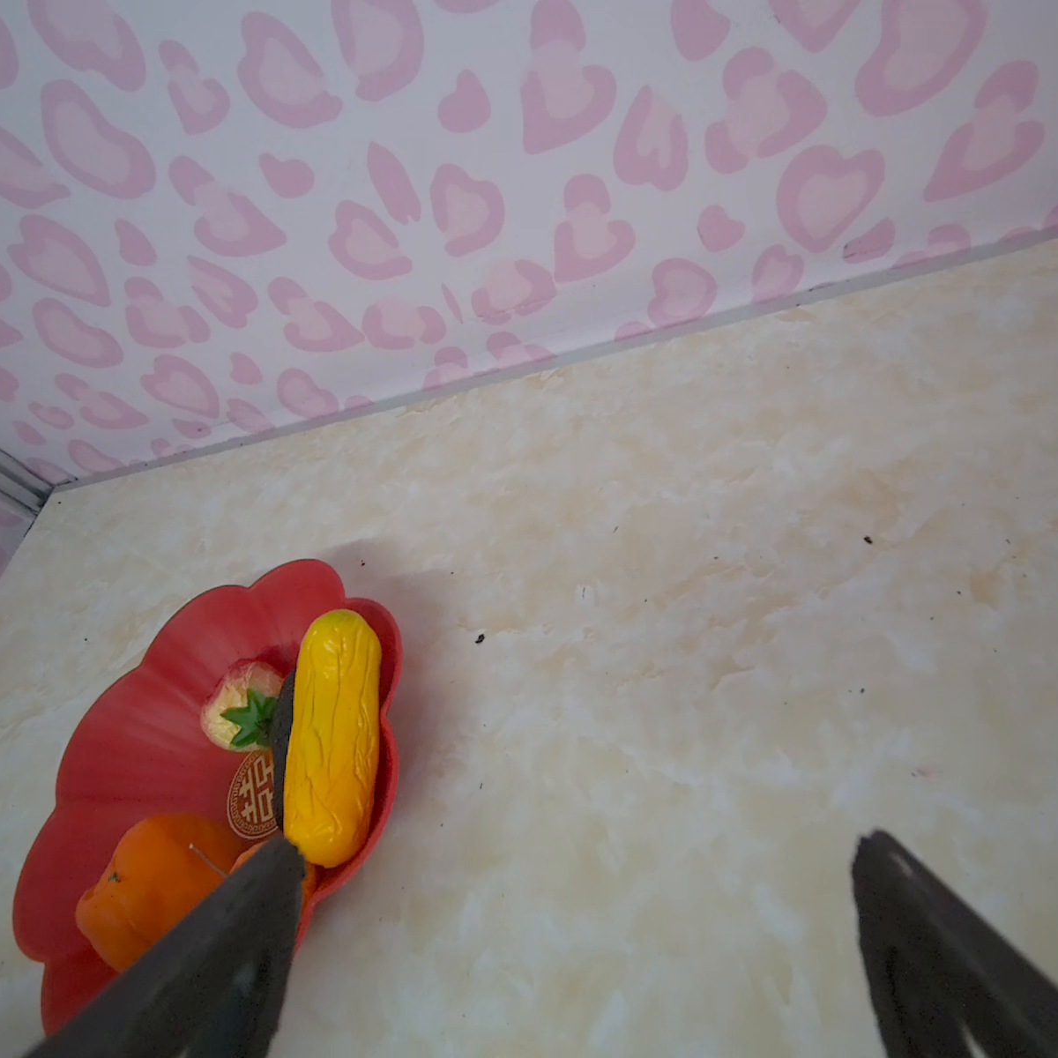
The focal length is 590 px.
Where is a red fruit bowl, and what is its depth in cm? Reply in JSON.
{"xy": [123, 733], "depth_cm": 40.0}
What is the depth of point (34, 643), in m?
0.54
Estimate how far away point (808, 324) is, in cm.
44.8
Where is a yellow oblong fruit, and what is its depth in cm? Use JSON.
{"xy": [332, 733], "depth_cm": 30.8}
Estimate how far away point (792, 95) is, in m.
0.39
